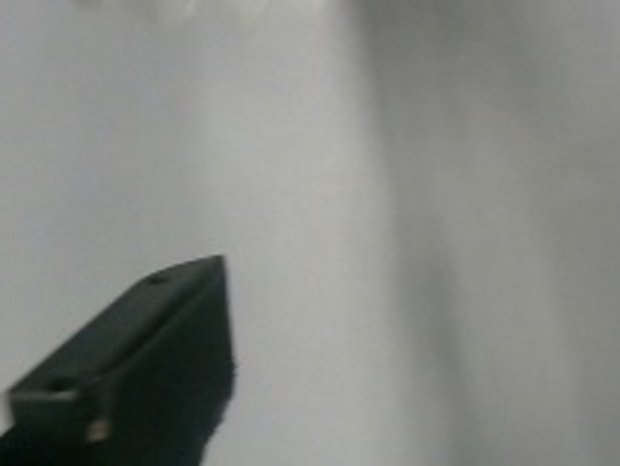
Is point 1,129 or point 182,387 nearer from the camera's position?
point 182,387

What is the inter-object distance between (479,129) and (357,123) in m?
0.038

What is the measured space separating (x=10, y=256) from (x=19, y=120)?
0.046 m

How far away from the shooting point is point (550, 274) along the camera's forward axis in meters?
0.180

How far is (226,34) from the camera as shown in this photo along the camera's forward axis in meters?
0.226

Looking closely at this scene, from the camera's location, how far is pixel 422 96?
0.205 meters

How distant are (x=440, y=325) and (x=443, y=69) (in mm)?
83

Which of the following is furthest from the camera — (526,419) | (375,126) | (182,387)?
(375,126)

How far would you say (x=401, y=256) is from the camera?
0.626 feet

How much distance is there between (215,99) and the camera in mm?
219

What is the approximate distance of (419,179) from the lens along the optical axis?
0.197m

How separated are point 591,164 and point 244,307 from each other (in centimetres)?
11.3

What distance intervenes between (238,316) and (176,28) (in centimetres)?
10.2

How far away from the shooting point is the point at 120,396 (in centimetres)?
6.9

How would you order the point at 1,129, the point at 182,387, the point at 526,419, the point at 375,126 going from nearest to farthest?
the point at 182,387 < the point at 526,419 < the point at 375,126 < the point at 1,129

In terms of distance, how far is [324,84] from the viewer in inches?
8.38

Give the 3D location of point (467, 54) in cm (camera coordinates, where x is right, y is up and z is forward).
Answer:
(5.1, 5.8, 20.6)

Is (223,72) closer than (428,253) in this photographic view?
No

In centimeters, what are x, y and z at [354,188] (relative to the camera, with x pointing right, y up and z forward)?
(1.4, 1.4, 20.0)

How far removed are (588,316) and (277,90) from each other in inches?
4.74

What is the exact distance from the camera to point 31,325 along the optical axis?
0.678 feet

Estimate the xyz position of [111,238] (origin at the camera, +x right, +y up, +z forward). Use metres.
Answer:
(-0.059, -0.002, 0.210)

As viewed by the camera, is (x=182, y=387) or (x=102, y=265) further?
(x=102, y=265)
